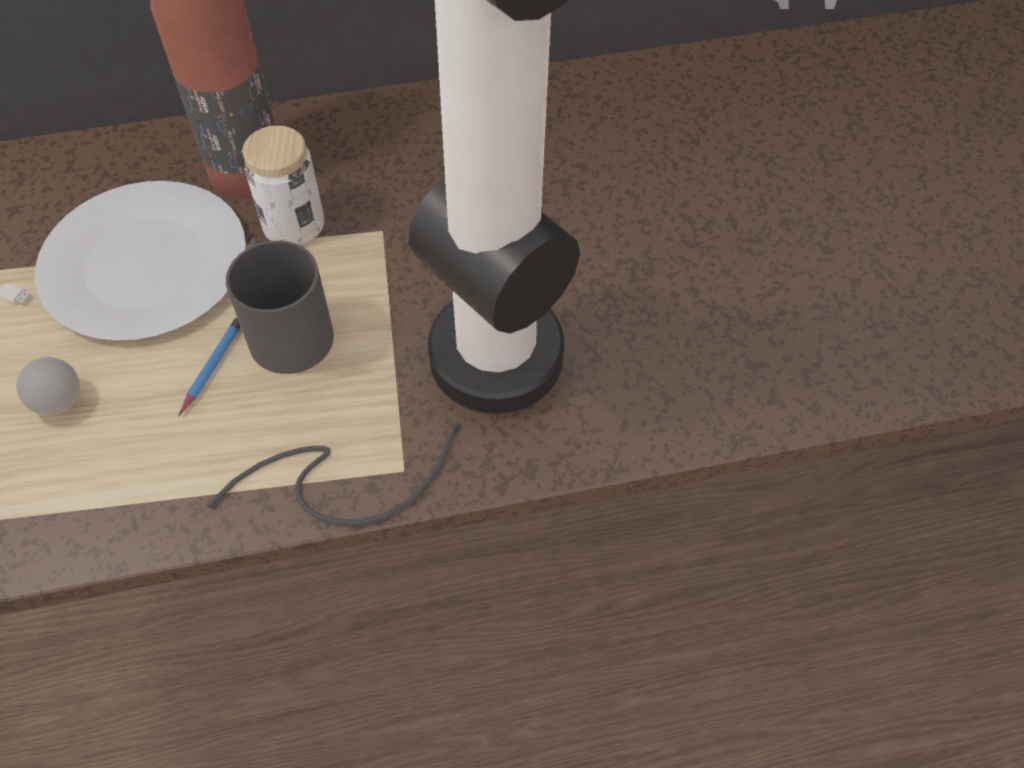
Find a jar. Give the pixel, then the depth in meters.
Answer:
(283, 184), 1.060 meters

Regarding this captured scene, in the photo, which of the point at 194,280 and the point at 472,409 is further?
the point at 194,280

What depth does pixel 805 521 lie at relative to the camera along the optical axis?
2005mm

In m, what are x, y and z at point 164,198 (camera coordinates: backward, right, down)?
(-1.169, -0.391, -0.209)

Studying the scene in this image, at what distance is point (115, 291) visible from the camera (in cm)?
110.6

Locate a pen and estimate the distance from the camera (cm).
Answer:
[211,364], 104.7 cm

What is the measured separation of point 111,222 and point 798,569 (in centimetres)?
137.0

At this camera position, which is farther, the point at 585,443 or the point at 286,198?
the point at 286,198

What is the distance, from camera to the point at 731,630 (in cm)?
188.6

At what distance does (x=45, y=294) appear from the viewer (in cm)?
109.1

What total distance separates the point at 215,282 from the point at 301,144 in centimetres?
17.4

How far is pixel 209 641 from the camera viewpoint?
6.154ft

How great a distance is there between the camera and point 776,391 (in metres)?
1.041

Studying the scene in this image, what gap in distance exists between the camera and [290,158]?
41.37 inches

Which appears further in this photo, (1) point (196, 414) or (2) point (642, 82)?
(2) point (642, 82)

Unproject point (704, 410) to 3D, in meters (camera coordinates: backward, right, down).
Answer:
(-1.029, 0.191, 0.026)

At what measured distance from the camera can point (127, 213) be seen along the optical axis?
1.161 m

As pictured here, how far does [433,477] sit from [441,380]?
9.9 centimetres

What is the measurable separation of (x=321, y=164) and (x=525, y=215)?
455 millimetres
